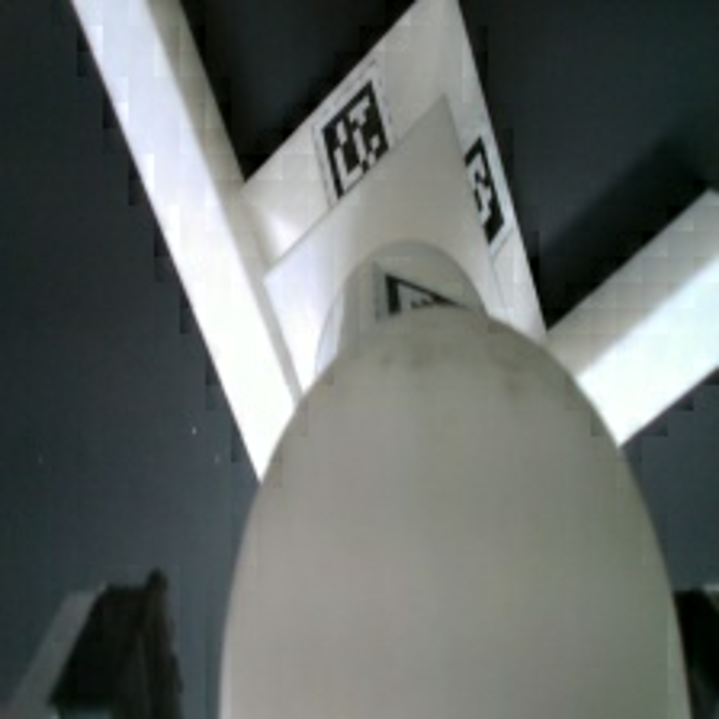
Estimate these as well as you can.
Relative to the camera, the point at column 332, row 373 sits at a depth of 7 cm.
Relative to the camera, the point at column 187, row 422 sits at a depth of 22 cm.
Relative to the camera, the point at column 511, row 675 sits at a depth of 5 cm.
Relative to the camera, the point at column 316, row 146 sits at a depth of 18 cm.
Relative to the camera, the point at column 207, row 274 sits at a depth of 17 cm.
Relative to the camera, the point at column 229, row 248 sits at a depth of 17 cm.
